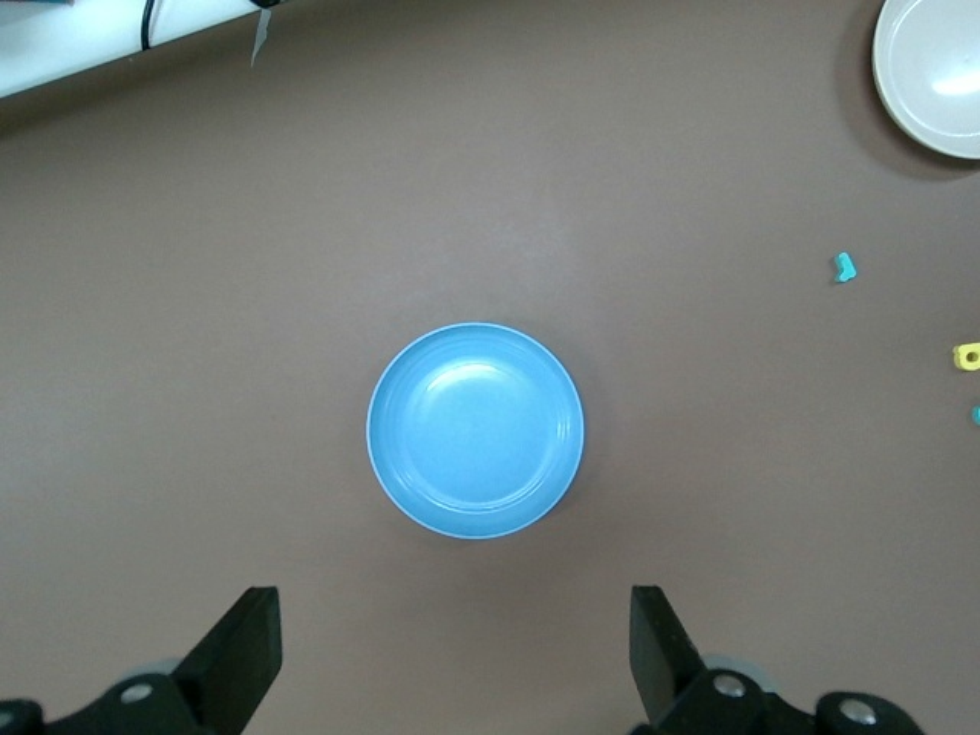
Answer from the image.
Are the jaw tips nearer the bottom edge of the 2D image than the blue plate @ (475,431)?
Yes.
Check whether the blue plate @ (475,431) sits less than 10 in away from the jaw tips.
No.
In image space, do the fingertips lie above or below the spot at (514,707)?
Above.
